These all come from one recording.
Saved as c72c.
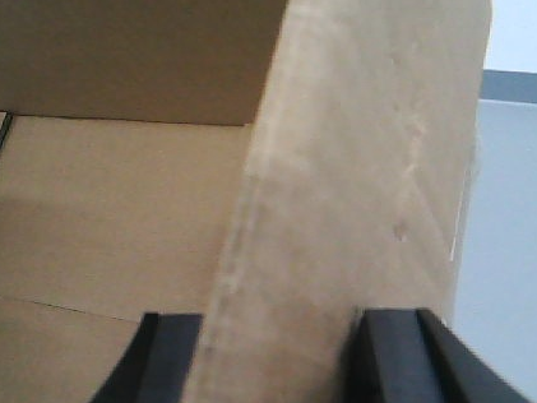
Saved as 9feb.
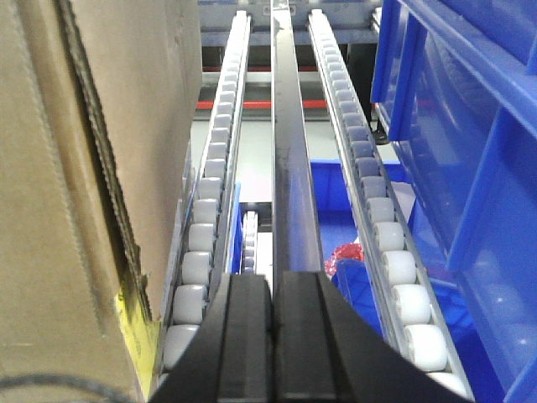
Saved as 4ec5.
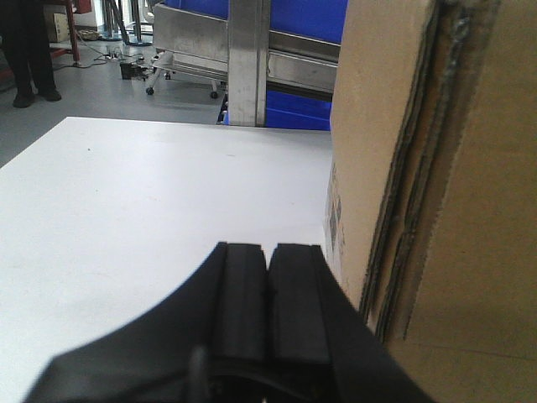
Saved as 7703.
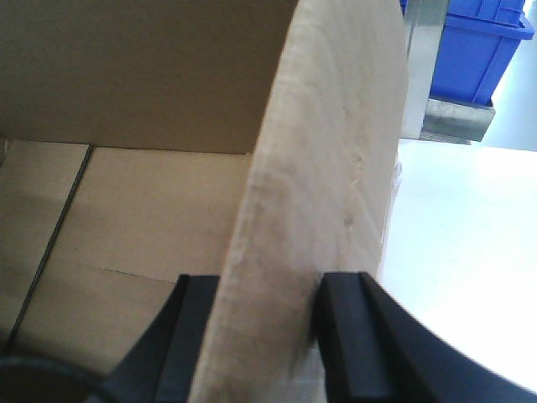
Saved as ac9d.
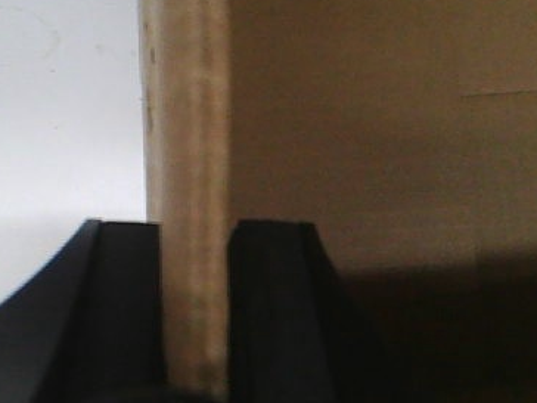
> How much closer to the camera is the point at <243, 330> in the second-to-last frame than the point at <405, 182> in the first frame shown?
2.4 in.
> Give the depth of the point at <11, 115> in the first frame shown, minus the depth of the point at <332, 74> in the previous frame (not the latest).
11.1 in.
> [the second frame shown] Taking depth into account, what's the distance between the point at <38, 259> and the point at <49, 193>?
1.1 in.
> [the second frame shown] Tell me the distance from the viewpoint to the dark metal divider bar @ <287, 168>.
16.5 in.
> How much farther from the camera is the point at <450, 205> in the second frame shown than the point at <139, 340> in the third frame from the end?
10.7 in.
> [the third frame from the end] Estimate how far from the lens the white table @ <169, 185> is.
20.0 in.
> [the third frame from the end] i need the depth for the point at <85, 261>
14.5 in.
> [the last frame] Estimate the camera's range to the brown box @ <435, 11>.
13.2 in.
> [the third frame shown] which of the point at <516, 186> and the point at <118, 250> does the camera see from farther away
The point at <118, 250>.
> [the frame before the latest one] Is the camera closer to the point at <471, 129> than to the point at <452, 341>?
No.
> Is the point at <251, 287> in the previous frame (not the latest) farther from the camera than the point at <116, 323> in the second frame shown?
No.
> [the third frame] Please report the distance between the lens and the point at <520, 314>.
5.9 in.
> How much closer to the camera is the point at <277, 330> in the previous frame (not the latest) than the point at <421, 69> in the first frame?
2.1 in.
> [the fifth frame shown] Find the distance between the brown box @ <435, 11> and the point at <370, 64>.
1.6 in.
